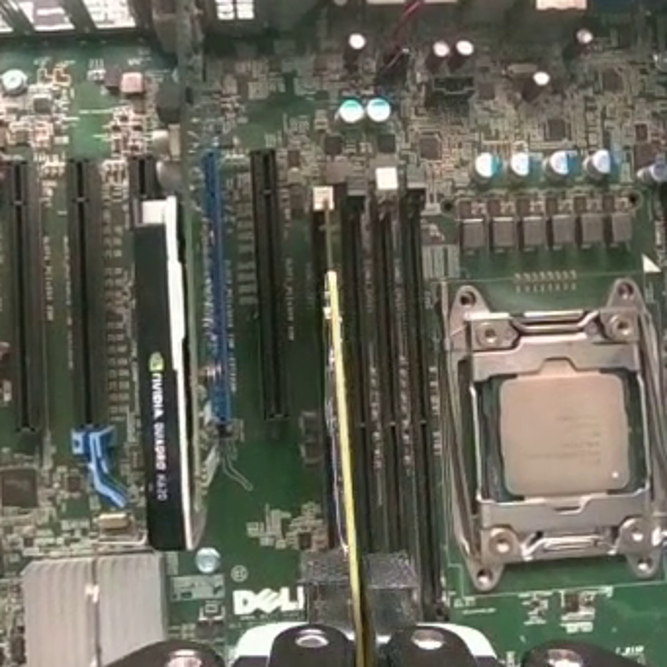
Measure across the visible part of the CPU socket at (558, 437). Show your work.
Actual span ≈ 8.3 cm
Endpoints: (548, 311), (569, 557)
Span in pixels = √((569 - 548)² + (557 - 311)²) = 247 px
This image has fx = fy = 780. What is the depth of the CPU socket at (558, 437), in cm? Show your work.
Depth = focal length × actual span / span in pixels = 780 × 8.3 / 247 = 26.2 cm
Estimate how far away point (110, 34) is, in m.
0.264
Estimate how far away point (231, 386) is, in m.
0.262
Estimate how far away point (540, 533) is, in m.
0.260
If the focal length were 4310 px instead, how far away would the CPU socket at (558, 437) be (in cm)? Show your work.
Depth = focal length × actual span / span in pixels = 4310 × 8.3 / 247 = 144.8 cm
